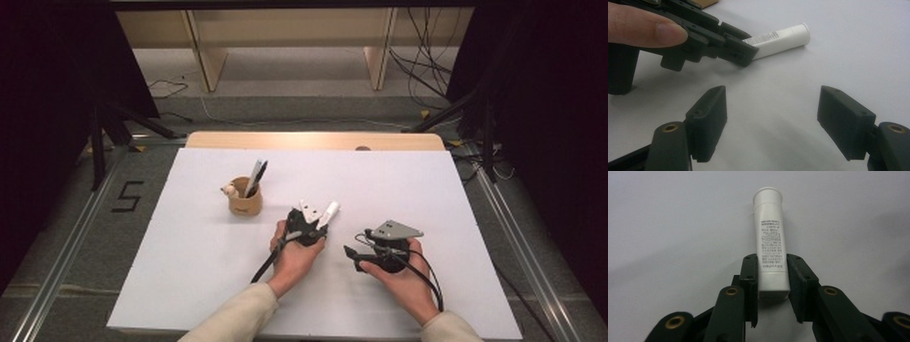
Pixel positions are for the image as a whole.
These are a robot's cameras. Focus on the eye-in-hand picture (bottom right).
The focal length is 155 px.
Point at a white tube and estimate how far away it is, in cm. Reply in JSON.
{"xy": [771, 242], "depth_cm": 9.1}
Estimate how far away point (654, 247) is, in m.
0.130
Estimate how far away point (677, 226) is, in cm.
14.3
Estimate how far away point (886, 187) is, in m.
0.183
